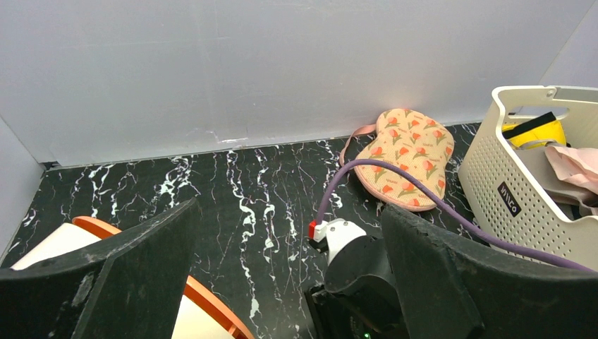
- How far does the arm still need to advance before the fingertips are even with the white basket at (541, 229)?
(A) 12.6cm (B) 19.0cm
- A
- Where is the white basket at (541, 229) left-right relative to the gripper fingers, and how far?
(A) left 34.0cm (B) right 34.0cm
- B
